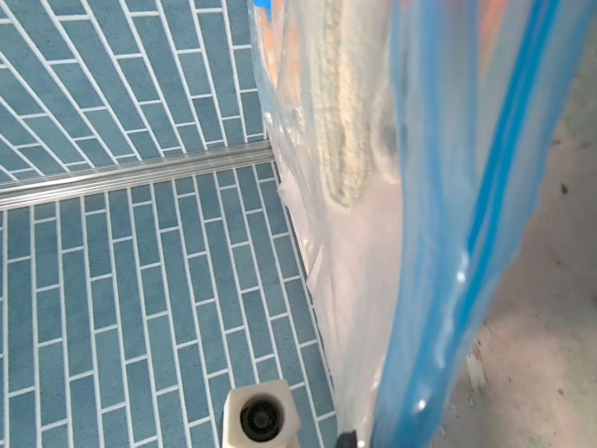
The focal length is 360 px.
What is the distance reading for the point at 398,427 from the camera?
83 mm

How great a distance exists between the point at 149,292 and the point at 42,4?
0.430m

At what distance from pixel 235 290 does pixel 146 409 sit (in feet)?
0.749

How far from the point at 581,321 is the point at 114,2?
1.984 feet

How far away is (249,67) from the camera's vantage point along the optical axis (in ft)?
2.156

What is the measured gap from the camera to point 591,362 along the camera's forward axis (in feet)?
0.290

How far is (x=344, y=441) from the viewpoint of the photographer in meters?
0.086

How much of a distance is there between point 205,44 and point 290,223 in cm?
34.6

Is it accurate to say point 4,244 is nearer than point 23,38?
No

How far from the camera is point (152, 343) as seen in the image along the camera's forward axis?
70.5 cm

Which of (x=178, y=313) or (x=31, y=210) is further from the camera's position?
(x=31, y=210)

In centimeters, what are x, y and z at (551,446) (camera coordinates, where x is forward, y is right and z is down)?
(11.1, 8.8, 7.3)

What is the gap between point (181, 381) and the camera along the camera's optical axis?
2.236ft

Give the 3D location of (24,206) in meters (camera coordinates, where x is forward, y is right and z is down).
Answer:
(0.798, -0.496, -0.028)

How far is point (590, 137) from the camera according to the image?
0.077 meters

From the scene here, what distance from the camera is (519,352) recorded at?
12.0 cm

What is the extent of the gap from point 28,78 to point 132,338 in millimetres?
401

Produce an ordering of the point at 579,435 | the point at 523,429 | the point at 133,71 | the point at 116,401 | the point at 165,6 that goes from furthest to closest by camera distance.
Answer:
the point at 116,401, the point at 133,71, the point at 165,6, the point at 523,429, the point at 579,435

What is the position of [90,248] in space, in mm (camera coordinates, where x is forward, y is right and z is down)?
(770, -375, 45)

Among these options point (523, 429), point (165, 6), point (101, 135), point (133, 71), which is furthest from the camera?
point (101, 135)

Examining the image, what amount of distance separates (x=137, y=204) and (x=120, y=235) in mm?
66

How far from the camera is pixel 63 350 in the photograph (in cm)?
70.1

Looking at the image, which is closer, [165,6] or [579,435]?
[579,435]
